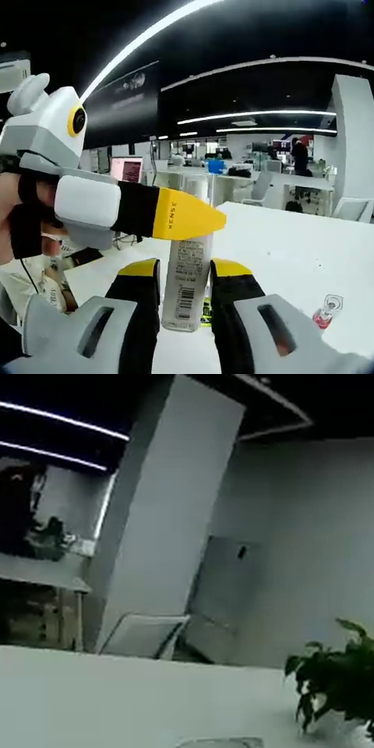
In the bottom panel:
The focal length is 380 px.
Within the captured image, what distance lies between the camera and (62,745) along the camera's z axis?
24.54 inches

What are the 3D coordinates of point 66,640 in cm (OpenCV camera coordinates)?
(-118.0, 72.9, 344.8)

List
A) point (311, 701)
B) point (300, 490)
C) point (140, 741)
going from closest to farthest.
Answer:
point (140, 741), point (311, 701), point (300, 490)

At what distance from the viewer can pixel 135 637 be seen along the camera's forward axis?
1.383 meters

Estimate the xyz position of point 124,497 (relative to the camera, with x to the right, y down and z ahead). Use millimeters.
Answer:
(-517, -543, 3083)

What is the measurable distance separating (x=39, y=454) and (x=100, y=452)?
101.4cm

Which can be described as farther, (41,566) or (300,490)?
(300,490)

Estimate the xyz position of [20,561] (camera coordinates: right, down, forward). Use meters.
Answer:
(-1.491, -0.059, 3.141)

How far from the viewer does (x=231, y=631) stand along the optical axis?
3672mm

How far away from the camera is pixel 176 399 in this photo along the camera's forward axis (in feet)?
9.640

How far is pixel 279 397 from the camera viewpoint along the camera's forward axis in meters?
3.032

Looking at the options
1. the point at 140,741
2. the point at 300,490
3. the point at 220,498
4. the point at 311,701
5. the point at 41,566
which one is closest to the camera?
the point at 140,741

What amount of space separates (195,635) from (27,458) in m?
4.072

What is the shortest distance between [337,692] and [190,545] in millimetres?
2459

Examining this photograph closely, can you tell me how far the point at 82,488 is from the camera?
601.5cm

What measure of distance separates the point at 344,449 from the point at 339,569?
1146 mm

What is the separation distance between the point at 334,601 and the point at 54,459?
4.925 meters

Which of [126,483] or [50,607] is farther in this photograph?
[50,607]

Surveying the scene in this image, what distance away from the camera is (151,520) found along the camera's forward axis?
303.0cm

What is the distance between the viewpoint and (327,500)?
311.3cm

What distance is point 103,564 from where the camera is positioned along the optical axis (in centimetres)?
313.1

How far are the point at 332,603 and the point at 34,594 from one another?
9.251 feet

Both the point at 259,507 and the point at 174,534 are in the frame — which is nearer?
the point at 174,534
